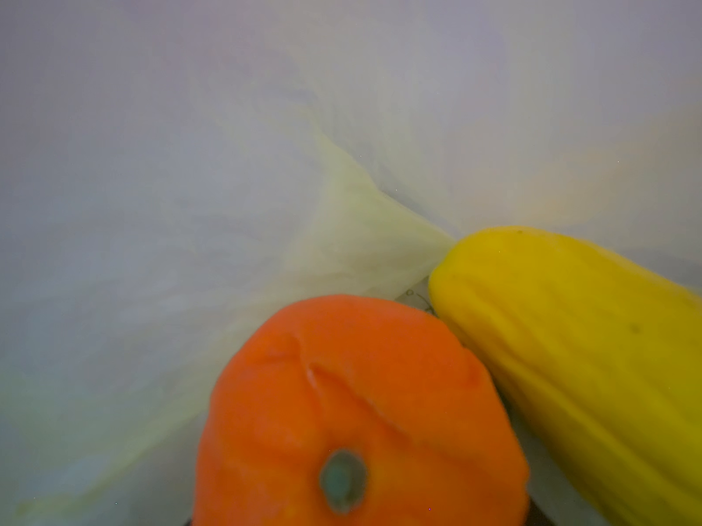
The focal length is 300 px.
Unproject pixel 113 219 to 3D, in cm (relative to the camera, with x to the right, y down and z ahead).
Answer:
(-14.2, -2.5, 18.5)

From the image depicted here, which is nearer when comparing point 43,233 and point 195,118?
point 43,233

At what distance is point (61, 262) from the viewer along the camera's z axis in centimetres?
17.2

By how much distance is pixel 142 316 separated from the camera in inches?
5.72

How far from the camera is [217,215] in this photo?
0.565 feet

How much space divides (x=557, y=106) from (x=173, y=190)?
249 mm

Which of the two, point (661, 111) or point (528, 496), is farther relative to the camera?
point (661, 111)

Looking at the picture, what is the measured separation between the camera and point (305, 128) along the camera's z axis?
20.4cm

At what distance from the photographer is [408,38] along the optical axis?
0.251 m

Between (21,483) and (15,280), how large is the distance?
4.16 inches

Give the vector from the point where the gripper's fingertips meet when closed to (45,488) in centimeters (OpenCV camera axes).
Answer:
(-11.2, 2.7, 1.7)

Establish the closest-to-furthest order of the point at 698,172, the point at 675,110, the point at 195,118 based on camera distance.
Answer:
the point at 698,172, the point at 675,110, the point at 195,118

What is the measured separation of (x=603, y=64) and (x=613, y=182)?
0.115m

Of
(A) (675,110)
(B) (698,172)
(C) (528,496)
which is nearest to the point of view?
(C) (528,496)

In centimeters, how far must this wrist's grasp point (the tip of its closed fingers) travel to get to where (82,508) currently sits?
10.1

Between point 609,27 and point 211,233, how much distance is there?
326mm

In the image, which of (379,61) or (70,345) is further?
(379,61)

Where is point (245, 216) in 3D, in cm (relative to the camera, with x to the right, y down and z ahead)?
(-5.8, -2.5, 16.8)

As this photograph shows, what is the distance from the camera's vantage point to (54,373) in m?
0.136

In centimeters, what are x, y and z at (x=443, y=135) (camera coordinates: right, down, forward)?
(5.8, -7.5, 18.1)

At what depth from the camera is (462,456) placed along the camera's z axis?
0.055 metres

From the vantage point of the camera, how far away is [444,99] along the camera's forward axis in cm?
20.0

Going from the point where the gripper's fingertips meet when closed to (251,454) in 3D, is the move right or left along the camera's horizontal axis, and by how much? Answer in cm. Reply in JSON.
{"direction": "left", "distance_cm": 2.2}

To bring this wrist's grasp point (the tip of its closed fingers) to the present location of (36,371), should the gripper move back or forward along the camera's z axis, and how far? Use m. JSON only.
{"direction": "forward", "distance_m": 0.042}

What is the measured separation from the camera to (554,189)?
0.148m

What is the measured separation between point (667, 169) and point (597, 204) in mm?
46

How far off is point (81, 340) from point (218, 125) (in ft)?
0.505
